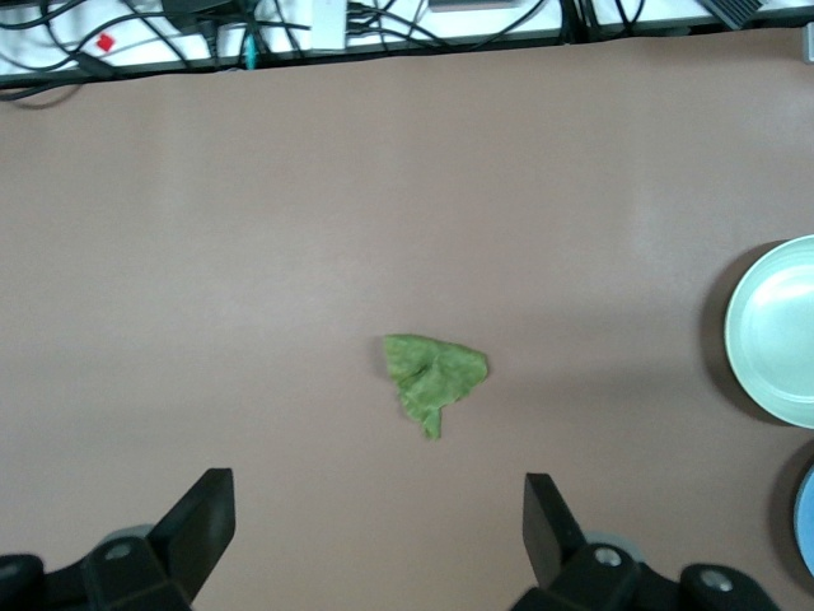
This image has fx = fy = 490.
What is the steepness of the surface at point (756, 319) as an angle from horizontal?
About 3°.
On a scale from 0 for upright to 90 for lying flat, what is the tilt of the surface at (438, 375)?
About 82°.
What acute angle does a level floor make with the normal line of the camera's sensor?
About 87°.
